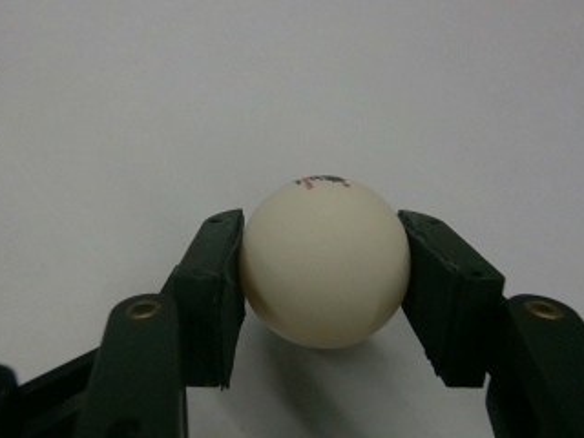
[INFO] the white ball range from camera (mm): 72
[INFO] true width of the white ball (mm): 35
